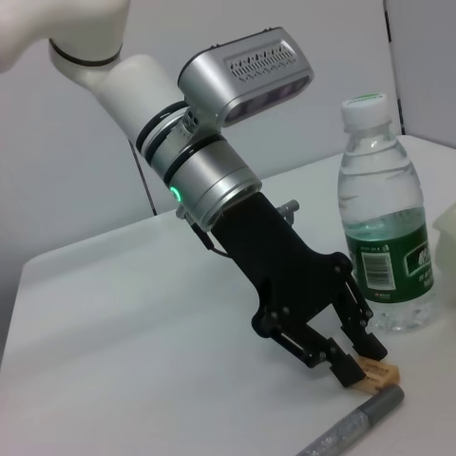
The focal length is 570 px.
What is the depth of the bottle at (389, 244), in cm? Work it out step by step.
True size ≈ 18.0 cm
Opposite edges: (360, 96), (406, 329)
Apparent size = sqrt((406 - 360)^2 + (329 - 96)^2) = 237 px
Depth = focal length * true size / apparent size = 570 * 18.0 / 237 = 43.3 cm
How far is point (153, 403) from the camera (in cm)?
44.5
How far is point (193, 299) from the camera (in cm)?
58.0
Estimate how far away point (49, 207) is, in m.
0.819
